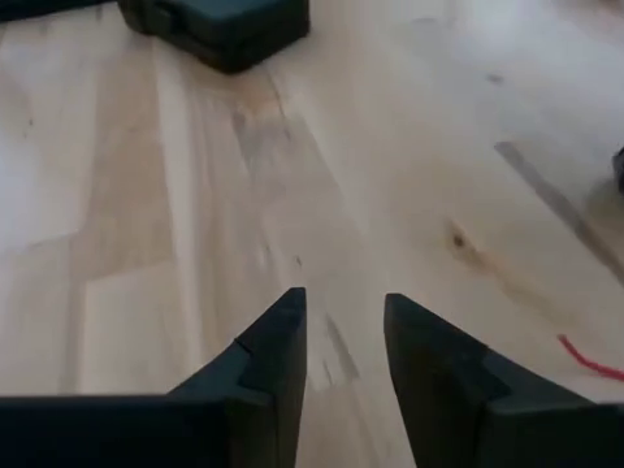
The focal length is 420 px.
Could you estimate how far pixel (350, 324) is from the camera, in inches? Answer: roughly 6.8in
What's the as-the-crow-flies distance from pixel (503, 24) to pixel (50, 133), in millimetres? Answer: roughly 337mm
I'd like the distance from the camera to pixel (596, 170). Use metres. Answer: roughly 0.216m
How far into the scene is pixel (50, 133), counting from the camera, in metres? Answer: roughly 0.277m
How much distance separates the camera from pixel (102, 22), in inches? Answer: roughly 15.0in
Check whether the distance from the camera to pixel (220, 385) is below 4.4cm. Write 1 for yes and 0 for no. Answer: 0
